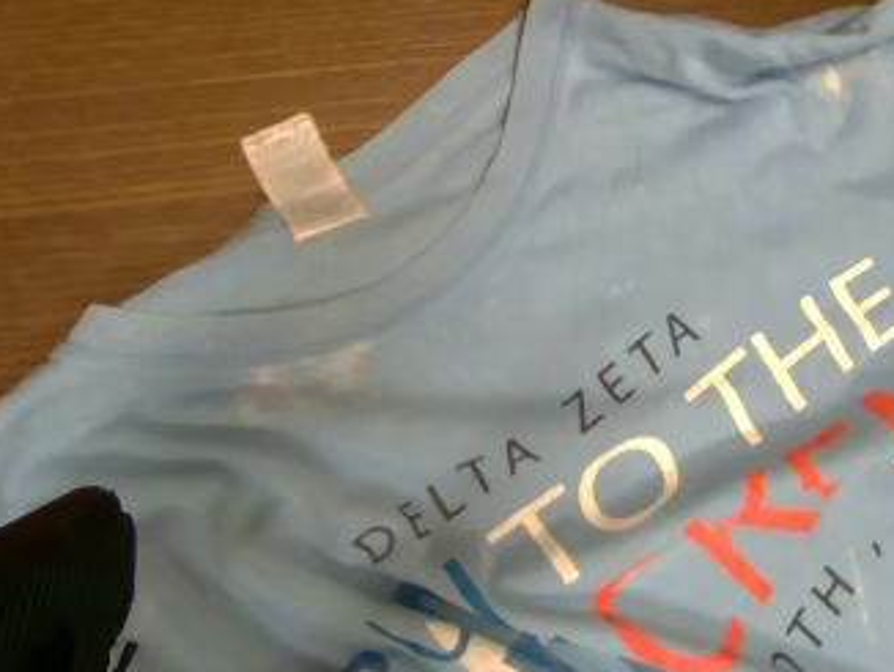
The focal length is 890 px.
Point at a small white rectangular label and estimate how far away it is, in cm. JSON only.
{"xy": [311, 193], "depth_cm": 32.2}
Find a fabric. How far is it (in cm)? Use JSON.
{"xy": [566, 445], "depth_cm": 31.9}
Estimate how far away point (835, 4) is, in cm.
37.9
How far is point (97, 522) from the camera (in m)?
0.089
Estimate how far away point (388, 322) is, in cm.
31.5
